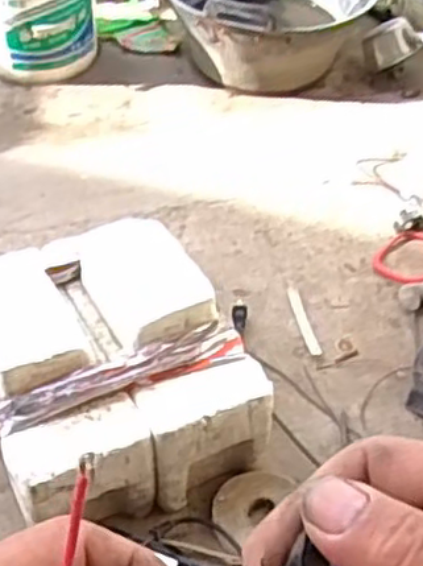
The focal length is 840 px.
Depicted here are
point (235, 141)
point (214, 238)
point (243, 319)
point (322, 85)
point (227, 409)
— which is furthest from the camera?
point (322, 85)

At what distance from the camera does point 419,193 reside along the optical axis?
116.9cm

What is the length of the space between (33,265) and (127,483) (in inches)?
9.49

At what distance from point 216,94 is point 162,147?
196mm

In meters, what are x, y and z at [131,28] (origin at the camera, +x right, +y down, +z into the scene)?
(-0.145, -0.447, 1.570)

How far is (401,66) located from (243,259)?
23.28 inches

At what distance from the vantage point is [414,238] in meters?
1.13

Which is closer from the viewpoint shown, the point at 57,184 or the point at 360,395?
the point at 360,395

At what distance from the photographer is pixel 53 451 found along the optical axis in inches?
28.58

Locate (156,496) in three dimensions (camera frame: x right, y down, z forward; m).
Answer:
(-0.053, 0.206, 0.787)

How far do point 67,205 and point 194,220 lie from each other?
180mm

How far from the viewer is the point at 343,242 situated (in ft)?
3.71

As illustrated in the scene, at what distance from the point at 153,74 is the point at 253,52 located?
20.1cm

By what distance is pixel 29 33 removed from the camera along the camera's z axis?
1390 mm

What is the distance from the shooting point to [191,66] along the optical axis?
1.49 m

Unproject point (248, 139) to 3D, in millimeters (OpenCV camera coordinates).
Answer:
(55, -214, 1318)

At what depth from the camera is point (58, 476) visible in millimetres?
715

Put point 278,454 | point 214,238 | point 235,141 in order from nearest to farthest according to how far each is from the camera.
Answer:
point 278,454 < point 214,238 < point 235,141

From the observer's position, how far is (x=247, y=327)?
1.03 metres

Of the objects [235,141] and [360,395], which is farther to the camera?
[235,141]

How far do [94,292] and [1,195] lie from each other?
0.41 m

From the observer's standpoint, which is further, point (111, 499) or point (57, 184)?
point (57, 184)

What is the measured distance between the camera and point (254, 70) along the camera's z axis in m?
1.41
